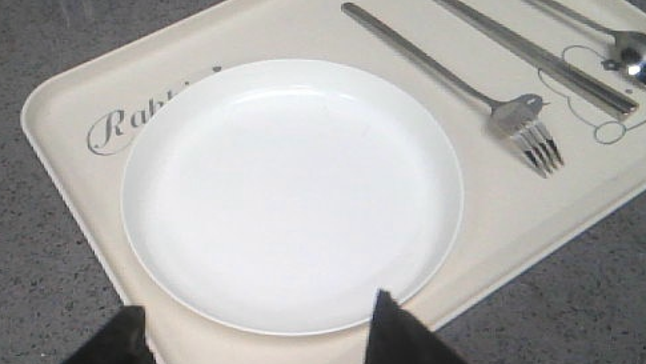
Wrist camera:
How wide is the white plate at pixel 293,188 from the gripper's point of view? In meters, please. around 0.182 meters
